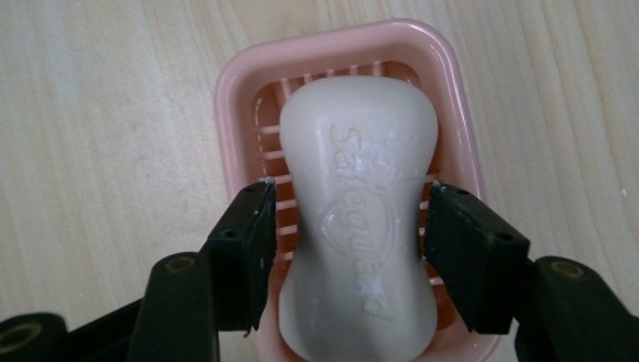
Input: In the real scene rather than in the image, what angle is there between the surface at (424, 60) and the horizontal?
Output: 36°
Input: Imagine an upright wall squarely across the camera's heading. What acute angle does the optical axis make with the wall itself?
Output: 1°
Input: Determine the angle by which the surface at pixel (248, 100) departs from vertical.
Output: 59°
